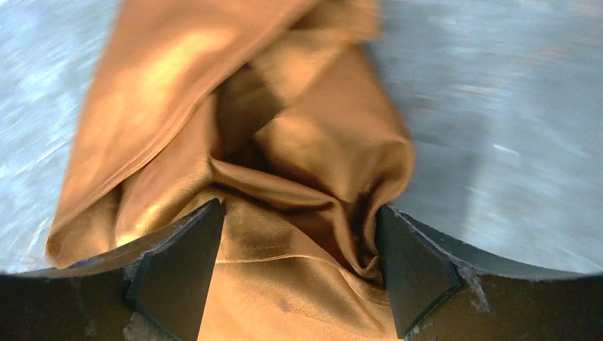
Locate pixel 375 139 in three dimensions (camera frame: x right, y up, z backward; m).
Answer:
(0.033, 0.014, -0.132)

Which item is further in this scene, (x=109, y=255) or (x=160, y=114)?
(x=160, y=114)

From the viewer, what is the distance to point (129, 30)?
161 mm

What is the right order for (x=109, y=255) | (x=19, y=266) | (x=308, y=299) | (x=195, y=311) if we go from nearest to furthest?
1. (x=109, y=255)
2. (x=195, y=311)
3. (x=308, y=299)
4. (x=19, y=266)

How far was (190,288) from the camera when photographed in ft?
0.348

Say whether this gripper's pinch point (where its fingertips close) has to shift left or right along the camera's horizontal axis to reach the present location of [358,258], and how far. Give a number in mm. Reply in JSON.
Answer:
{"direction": "right", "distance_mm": 27}

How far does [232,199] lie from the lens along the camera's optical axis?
0.141m

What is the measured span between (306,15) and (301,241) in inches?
3.88

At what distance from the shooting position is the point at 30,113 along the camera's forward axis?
219 millimetres

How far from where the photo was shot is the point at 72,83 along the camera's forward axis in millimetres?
202

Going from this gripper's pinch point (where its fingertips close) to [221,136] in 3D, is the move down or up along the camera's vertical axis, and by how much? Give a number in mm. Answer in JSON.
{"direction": "up", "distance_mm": 33}

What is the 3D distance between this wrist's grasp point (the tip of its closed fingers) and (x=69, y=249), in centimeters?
13.8

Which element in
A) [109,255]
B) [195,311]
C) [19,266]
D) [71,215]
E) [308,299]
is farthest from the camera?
[19,266]

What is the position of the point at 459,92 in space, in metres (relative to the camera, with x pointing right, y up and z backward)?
(0.069, 0.034, -0.132)

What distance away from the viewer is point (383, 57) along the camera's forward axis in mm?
139

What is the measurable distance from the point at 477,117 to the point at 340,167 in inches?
2.44

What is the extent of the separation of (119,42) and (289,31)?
3.75 inches

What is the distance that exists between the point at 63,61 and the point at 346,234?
21.3 cm

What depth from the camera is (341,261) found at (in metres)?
0.133

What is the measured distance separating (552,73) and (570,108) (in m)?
0.015

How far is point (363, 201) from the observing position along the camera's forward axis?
139 mm

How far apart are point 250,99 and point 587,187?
14.7 cm

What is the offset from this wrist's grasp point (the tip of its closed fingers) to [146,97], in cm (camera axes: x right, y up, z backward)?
(-7.4, 5.3, -0.2)

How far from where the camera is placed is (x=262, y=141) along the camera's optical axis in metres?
0.146

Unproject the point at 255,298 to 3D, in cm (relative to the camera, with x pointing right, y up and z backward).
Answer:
(-2.1, -5.9, -14.3)

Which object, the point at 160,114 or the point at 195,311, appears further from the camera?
the point at 160,114
